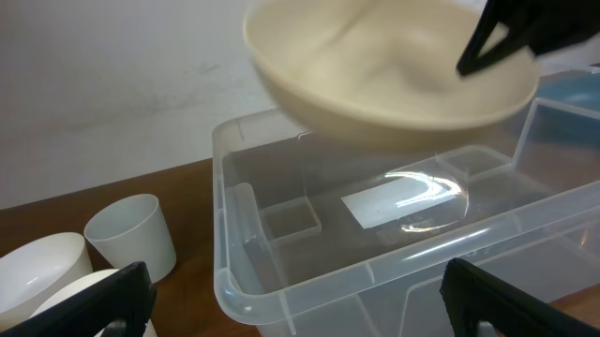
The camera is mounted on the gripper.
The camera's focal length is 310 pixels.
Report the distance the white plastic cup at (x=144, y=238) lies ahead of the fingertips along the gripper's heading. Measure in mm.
175
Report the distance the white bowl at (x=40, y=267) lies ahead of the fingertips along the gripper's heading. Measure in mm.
206
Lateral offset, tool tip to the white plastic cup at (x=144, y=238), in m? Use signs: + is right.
-0.159
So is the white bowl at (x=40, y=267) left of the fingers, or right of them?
left
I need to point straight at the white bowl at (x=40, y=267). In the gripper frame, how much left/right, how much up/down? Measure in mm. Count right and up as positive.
-318, -198
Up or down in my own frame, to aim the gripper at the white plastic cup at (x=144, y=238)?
down
